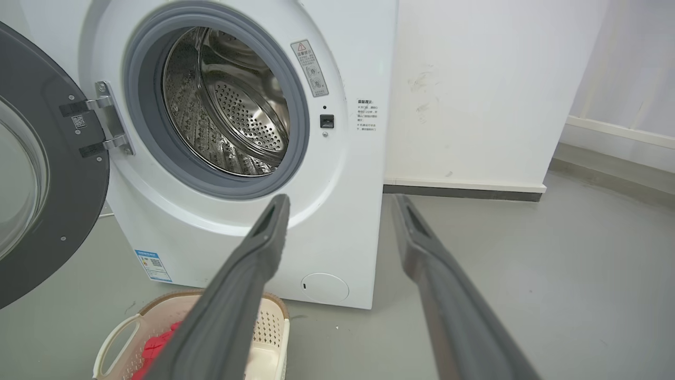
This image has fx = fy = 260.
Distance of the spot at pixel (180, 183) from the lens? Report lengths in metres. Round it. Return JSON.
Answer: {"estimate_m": 0.55}
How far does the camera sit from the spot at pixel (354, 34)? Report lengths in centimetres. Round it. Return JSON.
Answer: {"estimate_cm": 34}
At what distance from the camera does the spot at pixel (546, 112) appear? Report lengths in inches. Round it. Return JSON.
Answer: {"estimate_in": 35}
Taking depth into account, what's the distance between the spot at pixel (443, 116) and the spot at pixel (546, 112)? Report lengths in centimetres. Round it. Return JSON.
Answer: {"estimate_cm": 35}
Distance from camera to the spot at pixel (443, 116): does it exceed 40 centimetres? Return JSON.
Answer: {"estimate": true}
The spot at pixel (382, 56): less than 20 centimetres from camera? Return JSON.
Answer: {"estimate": false}
